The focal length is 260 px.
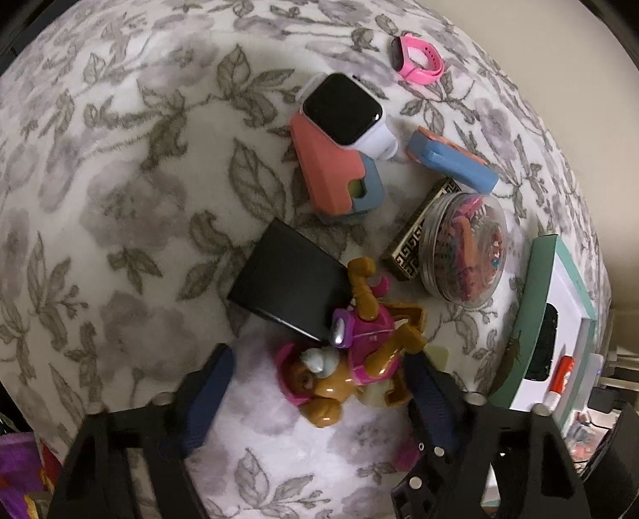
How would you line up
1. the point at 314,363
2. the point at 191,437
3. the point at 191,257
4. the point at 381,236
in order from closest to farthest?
1. the point at 191,437
2. the point at 314,363
3. the point at 191,257
4. the point at 381,236

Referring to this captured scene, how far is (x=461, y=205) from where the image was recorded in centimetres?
12.3

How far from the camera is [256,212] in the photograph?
13.6 cm

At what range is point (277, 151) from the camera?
142mm

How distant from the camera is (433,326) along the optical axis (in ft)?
0.515

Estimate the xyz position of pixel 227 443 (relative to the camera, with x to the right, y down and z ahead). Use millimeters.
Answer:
(-55, 108, 117)

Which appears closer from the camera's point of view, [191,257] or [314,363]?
[314,363]

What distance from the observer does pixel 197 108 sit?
0.131 metres

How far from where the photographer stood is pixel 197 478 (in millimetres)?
107

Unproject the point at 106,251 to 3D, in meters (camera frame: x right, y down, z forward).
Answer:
(-0.122, -0.007, 0.111)

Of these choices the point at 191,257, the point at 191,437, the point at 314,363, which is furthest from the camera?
the point at 191,257

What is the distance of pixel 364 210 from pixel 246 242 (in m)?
0.064

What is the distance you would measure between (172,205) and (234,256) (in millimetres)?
48

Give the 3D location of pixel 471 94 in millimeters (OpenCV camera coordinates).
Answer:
(160, -178, 196)

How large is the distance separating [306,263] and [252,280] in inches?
0.96

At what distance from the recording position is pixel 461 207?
0.399 ft

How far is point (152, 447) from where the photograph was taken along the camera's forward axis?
44 mm

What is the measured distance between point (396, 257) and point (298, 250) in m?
0.059

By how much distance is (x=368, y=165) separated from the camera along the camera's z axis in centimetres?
13.5

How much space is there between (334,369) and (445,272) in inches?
2.97

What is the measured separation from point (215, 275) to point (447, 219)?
0.126 m

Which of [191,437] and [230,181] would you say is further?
[230,181]
